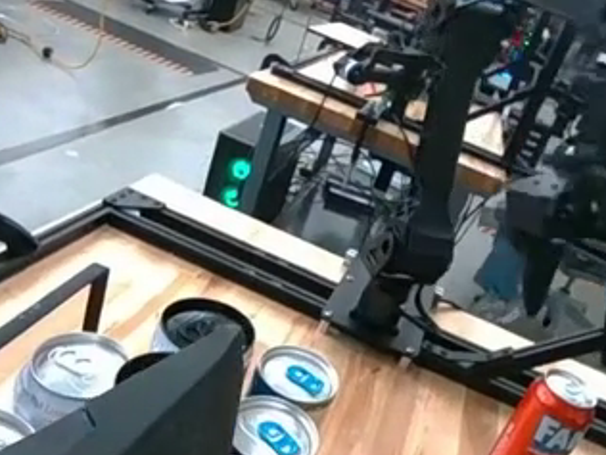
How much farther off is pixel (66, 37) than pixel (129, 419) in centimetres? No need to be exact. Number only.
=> 470
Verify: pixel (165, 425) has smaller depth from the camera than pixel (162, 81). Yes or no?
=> yes
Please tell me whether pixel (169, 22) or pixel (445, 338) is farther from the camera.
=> pixel (169, 22)
